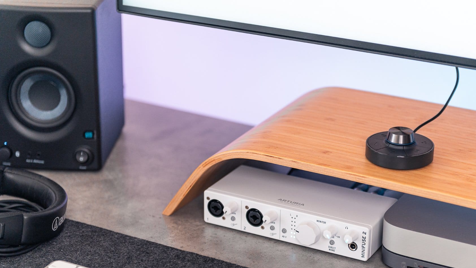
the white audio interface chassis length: 19.8 centimeters.
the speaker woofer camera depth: 113.1 centimeters.
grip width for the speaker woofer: 8.1 centimeters.
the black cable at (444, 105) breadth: 0.4 centimeters.
